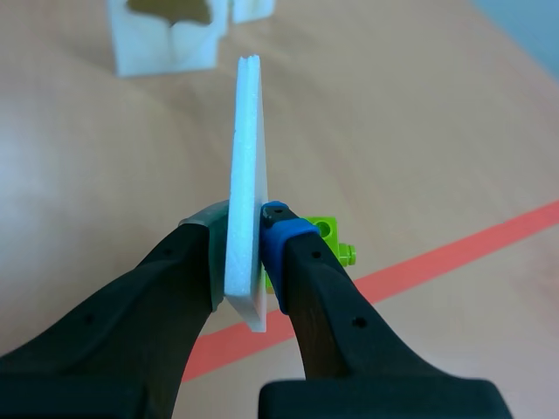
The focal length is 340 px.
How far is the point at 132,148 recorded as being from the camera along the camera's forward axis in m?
0.277

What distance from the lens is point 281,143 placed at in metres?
0.316

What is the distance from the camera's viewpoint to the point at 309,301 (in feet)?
0.259

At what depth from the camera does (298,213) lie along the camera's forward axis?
0.278 metres

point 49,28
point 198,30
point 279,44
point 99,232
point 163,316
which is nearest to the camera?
point 163,316

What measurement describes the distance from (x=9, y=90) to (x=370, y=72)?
1.192ft

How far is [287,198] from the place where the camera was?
28.4 cm

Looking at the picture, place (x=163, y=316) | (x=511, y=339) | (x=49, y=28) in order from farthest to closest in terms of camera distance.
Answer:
(x=49, y=28) > (x=511, y=339) > (x=163, y=316)

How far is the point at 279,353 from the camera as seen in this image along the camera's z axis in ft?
0.717

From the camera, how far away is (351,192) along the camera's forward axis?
0.993 ft

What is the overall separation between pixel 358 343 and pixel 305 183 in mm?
241

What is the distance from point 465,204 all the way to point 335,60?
221 millimetres

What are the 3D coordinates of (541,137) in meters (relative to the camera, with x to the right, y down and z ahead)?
(0.318, -0.087, 0.417)

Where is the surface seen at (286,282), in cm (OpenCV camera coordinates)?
(0.0, 2.2, 10.2)

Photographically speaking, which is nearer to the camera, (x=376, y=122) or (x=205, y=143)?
(x=205, y=143)

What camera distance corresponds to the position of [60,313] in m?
0.202

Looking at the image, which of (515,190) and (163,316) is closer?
(163,316)

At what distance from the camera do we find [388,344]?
0.060 meters

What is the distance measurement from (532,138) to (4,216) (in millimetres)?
532

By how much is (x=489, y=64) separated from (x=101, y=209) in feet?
1.753

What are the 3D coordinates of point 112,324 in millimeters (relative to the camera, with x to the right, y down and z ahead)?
(-32, 22, 63)

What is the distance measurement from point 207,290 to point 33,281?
0.167 metres

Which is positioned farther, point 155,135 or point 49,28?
point 49,28
